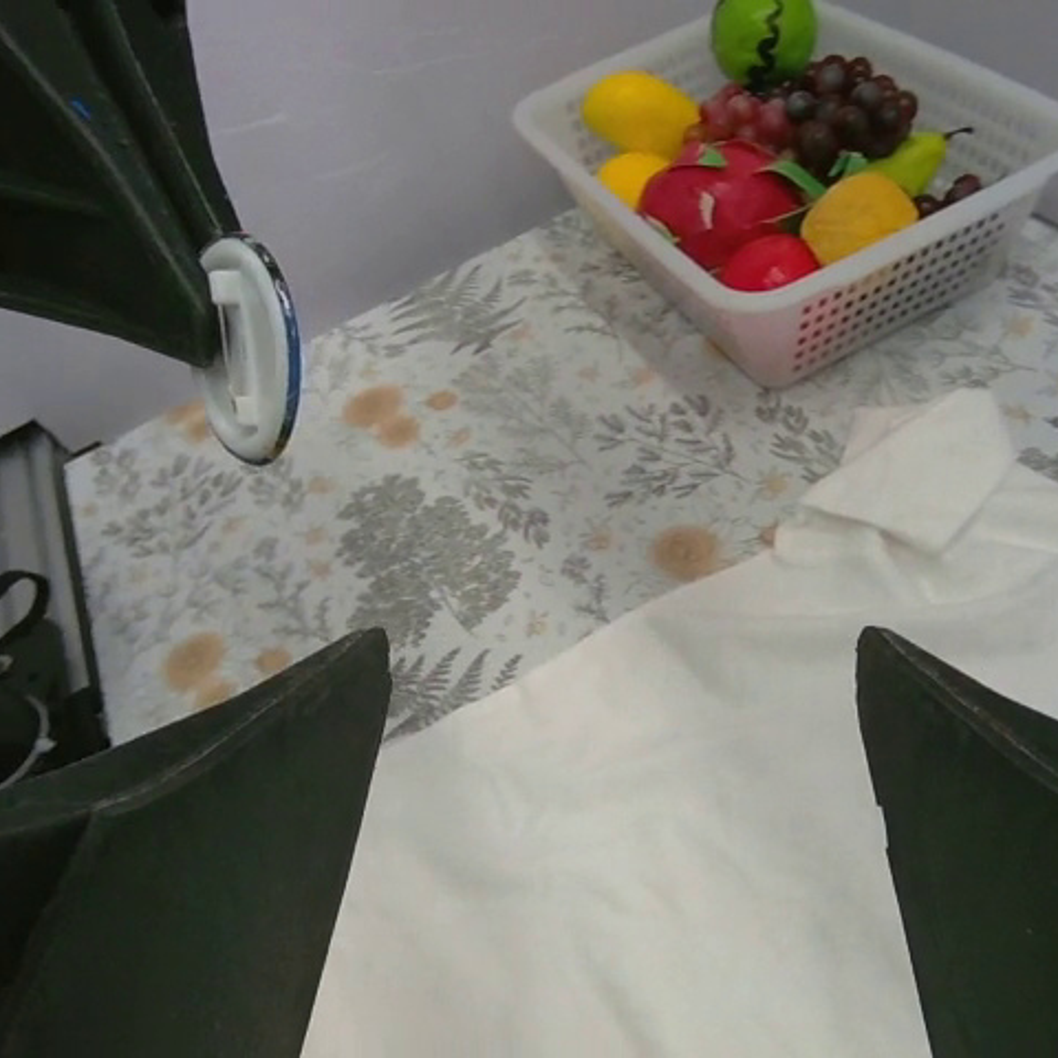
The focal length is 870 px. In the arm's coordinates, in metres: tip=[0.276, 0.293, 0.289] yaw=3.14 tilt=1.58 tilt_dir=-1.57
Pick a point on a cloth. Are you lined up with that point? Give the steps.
Cloth: at (624, 858)
Going straight down, the gripper lands at: (753, 1007)
Offset right in the picture ≈ -0.053 m
Offset up in the picture ≈ 0.064 m
Picture right, in the arm's axes = (cos(yaw), sin(yaw)) = (cos(3.14), sin(3.14)) = (-1.000, 0.002)
Picture up, in the arm's axes = (-sin(yaw), cos(yaw)) = (-0.002, -1.000)
Move = offset right × picture right + offset up × picture up = -0.053 × (-1.000, 0.002) + 0.064 × (-0.002, -1.000) = (0.053, -0.064) m
New position = tip + move = (0.276, 0.293) + (0.053, -0.064) = (0.329, 0.229) m
Distance to move = √(0.053² + (-0.064)²) = 0.083 m
Lined up (within 0.02 m)? 0.083 ≥ 0.02, so no
